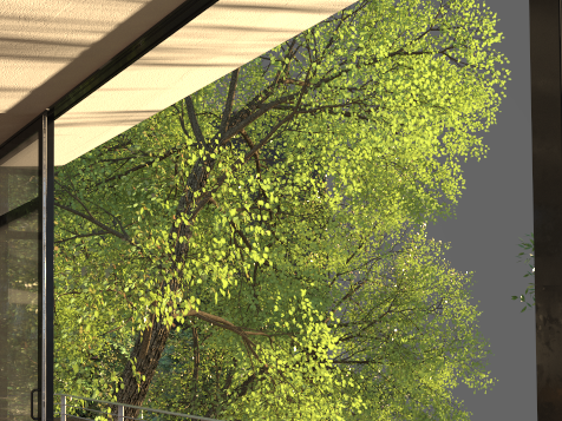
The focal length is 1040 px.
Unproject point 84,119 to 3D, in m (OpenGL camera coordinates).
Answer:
(-1.15, 0.53, -6.25)

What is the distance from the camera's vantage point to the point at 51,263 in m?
5.77

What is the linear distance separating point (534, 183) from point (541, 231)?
4.0 inches

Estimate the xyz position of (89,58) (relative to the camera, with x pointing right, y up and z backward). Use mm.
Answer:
(-822, 651, -4585)

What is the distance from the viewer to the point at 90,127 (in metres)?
6.63

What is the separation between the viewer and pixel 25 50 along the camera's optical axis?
4272 mm

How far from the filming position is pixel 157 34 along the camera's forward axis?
14.0 ft

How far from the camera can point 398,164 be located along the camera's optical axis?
16.0 meters

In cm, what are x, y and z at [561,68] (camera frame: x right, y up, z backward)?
(54, 27, -203)

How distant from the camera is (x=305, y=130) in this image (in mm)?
13123

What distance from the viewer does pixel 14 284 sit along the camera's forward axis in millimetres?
6282

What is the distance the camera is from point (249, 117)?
46.4 ft

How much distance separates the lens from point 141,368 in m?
11.0

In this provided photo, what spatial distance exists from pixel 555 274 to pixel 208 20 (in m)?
2.52

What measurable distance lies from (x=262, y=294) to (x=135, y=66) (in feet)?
34.0
